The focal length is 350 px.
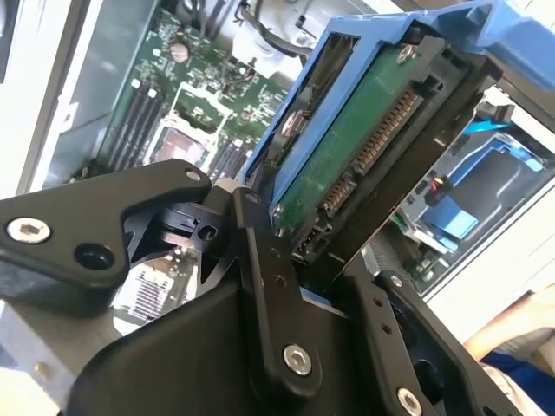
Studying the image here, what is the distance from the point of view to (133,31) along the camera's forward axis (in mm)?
365

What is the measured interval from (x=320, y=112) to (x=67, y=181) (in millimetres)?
413

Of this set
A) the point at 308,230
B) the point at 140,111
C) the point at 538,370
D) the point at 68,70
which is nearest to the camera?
the point at 308,230

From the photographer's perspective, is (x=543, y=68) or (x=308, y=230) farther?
(x=308, y=230)

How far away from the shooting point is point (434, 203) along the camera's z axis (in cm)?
27.1

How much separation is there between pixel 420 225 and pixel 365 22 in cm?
27.4

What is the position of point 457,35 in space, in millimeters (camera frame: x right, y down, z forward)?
(46, -44, 87)

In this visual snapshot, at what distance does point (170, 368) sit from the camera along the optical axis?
0.205ft

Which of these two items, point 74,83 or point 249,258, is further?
point 74,83

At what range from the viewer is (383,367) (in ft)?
0.252

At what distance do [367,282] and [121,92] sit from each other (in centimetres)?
42.2

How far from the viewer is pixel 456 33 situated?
87 mm

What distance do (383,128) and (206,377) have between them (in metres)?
0.076

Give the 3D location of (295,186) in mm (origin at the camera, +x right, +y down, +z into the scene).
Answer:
(7, -7, 128)

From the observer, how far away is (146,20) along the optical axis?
0.390 meters

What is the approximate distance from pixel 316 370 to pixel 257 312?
1.7cm

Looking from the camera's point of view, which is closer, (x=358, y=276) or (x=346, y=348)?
(x=346, y=348)

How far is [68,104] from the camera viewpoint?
0.297 m

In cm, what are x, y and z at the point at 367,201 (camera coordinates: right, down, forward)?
(2.7, -0.1, 10.1)

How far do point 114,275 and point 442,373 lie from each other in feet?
0.293

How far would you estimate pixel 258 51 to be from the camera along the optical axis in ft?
1.079

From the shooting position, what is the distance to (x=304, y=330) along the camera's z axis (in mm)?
76

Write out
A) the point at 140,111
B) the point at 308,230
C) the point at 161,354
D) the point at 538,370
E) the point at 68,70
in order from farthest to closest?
the point at 538,370
the point at 140,111
the point at 68,70
the point at 308,230
the point at 161,354
